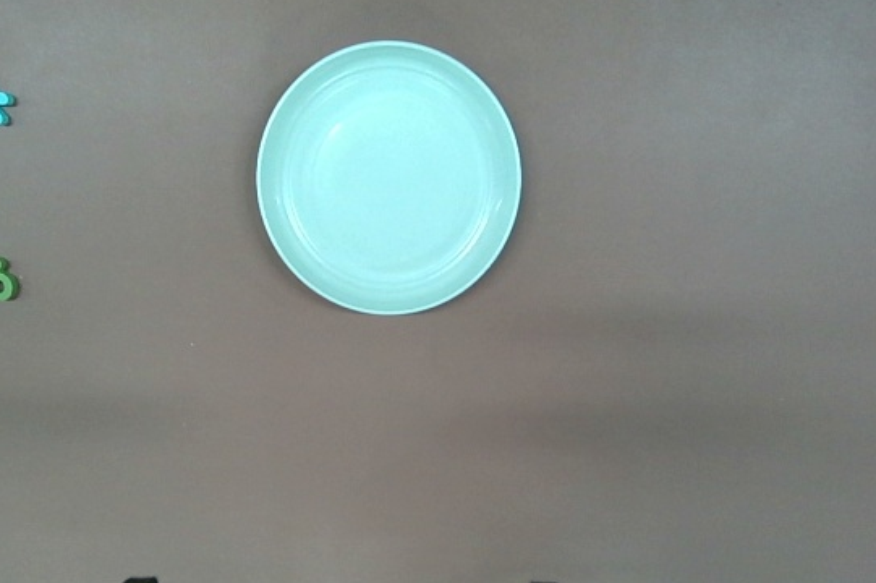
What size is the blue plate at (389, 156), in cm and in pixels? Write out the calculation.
True size ≈ 19.8 cm
Edge pixels: (389, 41), (389, 313)
Size in pixels = 313 − 41 = 272 px
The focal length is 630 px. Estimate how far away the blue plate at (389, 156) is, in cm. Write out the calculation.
Distance = focal length × true size / size in pixels = 630 × 19.8 / 272 = 45.9 cm
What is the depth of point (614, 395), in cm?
55.2
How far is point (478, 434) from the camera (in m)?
0.562
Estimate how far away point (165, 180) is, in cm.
49.1
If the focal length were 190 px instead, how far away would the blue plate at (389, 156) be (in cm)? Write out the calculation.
Distance = focal length × true size / size in pixels = 190 × 19.8 / 272 = 13.8 cm
